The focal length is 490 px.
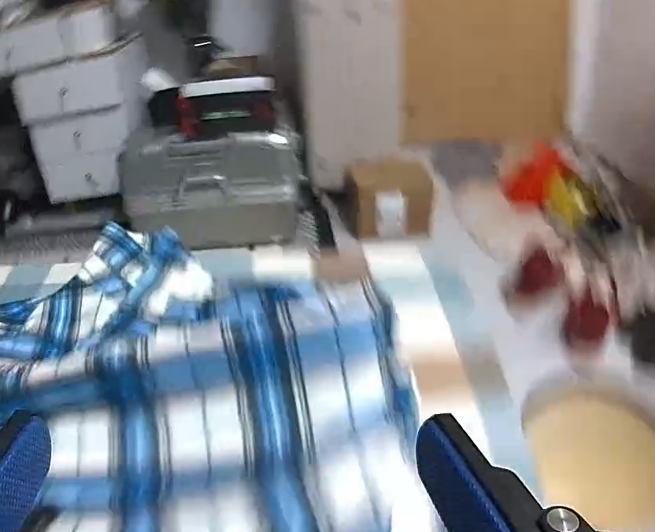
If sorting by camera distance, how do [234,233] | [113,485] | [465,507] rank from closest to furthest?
[465,507] < [113,485] < [234,233]

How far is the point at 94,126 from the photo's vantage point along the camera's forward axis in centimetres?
134.1

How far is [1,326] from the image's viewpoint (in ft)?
1.332

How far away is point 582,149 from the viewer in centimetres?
170.0

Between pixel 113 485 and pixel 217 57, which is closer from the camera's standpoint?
pixel 113 485

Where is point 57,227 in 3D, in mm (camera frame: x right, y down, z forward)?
(-920, -139, 1485)

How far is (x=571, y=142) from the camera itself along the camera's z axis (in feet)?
5.764

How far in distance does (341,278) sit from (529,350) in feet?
2.272

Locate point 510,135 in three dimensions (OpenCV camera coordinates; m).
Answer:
(0.825, -0.566, 1.992)

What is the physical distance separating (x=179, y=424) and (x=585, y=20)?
7.111 ft

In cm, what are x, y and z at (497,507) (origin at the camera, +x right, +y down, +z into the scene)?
(3.3, 4.4, 7.9)

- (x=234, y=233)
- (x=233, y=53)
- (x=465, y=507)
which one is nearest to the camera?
(x=465, y=507)

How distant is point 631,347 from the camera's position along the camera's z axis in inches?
39.00

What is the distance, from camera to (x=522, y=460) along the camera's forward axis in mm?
325

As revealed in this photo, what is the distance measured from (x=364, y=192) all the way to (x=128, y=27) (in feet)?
3.270

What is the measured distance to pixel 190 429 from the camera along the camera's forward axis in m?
0.328

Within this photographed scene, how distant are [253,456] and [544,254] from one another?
0.956 m

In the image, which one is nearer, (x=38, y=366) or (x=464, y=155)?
(x=38, y=366)

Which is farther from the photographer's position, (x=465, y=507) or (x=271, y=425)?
(x=271, y=425)

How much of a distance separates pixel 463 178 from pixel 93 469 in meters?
1.646

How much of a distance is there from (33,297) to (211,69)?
1235 millimetres

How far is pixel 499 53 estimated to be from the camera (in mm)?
1783

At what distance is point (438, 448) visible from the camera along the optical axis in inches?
4.02
